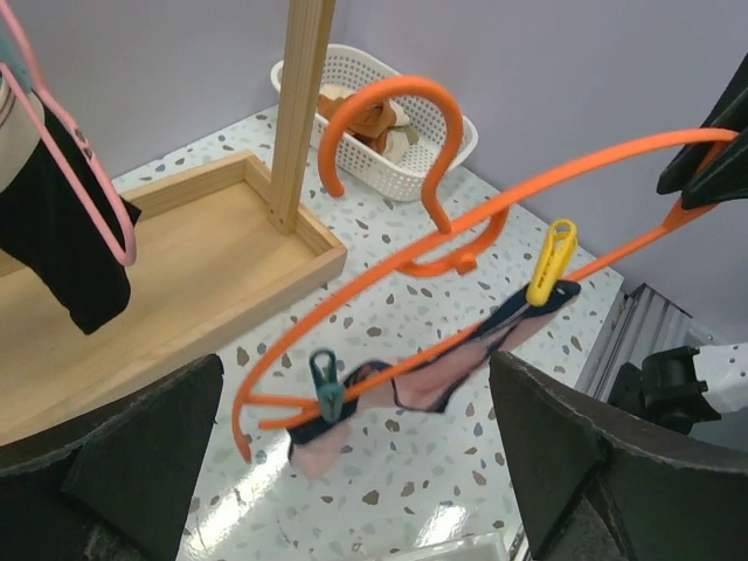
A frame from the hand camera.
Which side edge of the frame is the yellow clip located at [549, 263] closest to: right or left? Right.
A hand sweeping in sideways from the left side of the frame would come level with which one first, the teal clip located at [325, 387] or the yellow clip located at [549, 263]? The teal clip.
